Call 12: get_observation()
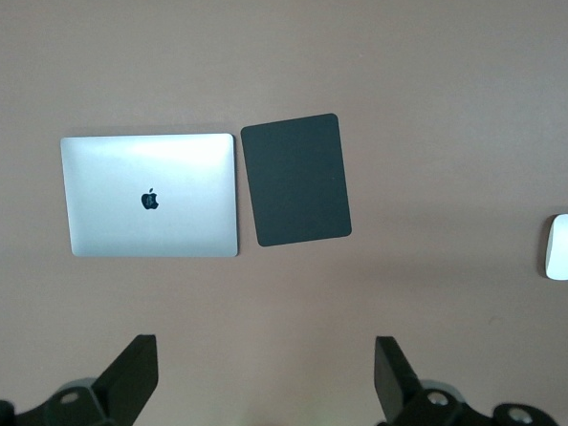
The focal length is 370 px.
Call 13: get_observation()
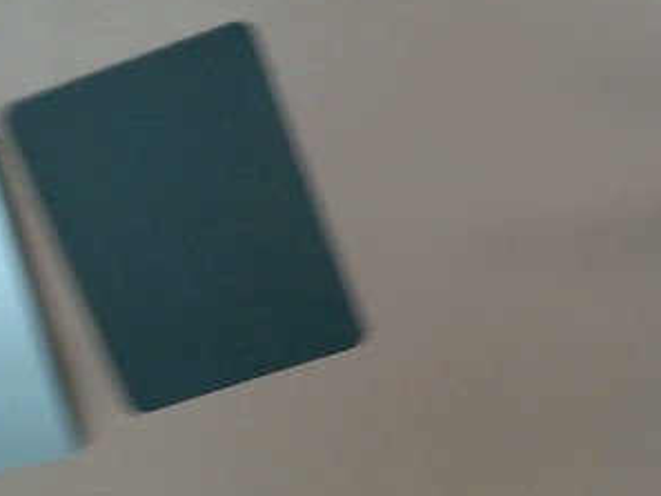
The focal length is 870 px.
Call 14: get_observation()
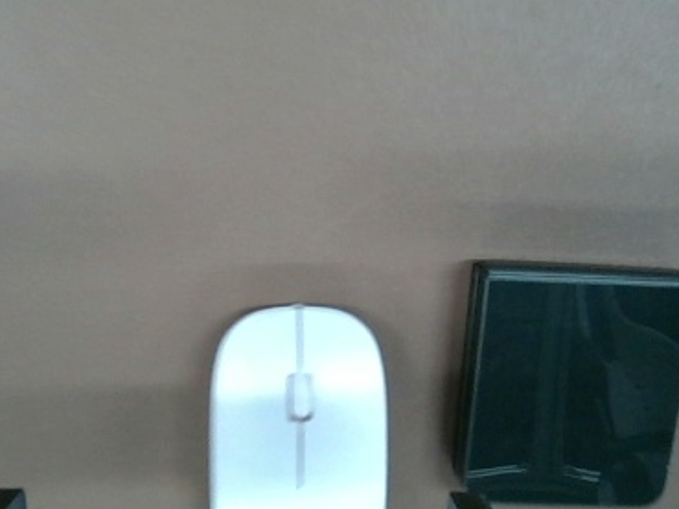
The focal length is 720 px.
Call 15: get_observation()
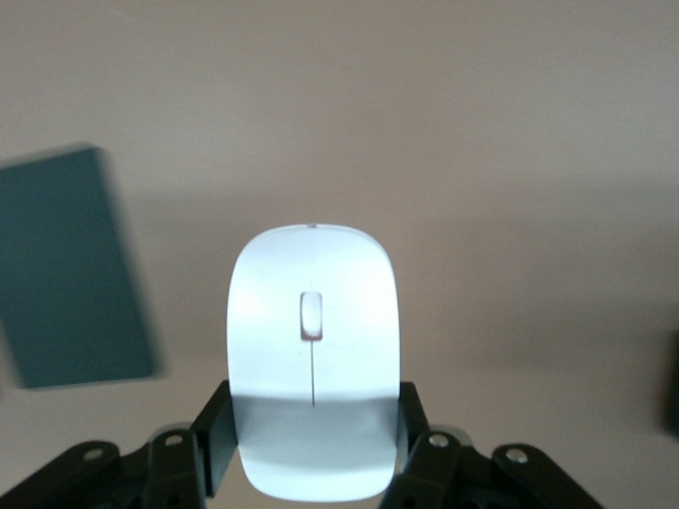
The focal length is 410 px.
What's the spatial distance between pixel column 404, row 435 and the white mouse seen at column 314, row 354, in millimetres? About 39 mm.
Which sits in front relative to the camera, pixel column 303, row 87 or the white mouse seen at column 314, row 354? The white mouse seen at column 314, row 354.
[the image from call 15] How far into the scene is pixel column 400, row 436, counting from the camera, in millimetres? About 139 mm.
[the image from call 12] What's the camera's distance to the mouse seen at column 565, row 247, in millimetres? About 592 mm.
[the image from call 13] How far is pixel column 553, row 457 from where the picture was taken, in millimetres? About 540 mm.
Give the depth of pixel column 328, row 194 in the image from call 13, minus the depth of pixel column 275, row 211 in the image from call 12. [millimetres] -120 mm.
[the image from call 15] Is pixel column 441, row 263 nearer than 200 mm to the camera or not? No.
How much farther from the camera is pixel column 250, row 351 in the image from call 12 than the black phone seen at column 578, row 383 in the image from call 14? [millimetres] 440 mm.
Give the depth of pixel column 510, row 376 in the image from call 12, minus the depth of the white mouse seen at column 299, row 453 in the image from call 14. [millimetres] 425 mm.
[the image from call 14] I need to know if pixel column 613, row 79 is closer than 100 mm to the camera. No.
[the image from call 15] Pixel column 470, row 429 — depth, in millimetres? About 330 mm.
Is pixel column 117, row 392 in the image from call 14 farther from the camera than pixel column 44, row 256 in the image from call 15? No.
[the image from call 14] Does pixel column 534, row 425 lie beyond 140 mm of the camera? Yes.
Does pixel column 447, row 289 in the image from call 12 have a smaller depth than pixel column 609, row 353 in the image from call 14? No.
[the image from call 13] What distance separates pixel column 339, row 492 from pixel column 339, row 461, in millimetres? About 22 mm.
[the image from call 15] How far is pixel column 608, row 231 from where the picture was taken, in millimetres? About 283 mm.
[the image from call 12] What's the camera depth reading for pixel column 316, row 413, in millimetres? About 687 mm.
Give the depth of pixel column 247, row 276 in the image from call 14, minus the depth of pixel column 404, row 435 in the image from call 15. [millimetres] 109 mm.
